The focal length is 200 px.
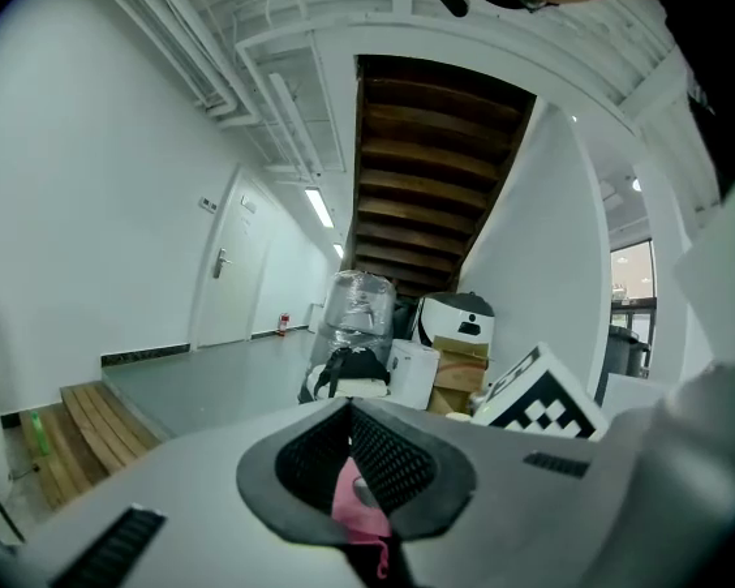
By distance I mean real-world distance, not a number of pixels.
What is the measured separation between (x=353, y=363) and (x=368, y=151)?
5.113 feet

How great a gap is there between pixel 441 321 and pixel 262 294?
255.1 cm

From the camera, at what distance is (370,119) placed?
4.002 feet

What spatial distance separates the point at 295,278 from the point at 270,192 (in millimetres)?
1767

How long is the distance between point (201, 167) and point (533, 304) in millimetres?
2793

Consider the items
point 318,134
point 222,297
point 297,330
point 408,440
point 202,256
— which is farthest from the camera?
point 297,330

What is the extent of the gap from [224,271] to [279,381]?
4.462 ft

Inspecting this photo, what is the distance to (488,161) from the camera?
1353 millimetres

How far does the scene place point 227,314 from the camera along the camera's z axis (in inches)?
80.48

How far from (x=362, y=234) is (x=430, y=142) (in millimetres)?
1068

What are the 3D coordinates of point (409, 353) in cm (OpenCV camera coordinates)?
(22.2, 31.0, 99.0)

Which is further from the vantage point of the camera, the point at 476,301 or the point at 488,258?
the point at 488,258

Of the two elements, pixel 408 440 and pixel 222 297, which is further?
pixel 222 297

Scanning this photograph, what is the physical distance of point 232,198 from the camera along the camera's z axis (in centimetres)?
174.3

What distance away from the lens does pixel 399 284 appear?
2474 mm

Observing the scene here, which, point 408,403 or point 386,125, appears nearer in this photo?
point 408,403

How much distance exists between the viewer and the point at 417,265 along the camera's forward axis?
87.41 inches

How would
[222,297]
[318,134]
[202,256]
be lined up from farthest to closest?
[222,297]
[318,134]
[202,256]

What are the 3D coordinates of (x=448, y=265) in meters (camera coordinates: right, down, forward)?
(0.944, -0.334, 2.210)

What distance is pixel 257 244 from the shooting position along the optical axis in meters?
2.388

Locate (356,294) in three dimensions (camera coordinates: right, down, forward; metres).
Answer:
(-0.077, -0.001, 1.366)

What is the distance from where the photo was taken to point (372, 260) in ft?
7.967

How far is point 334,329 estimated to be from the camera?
1.340 metres
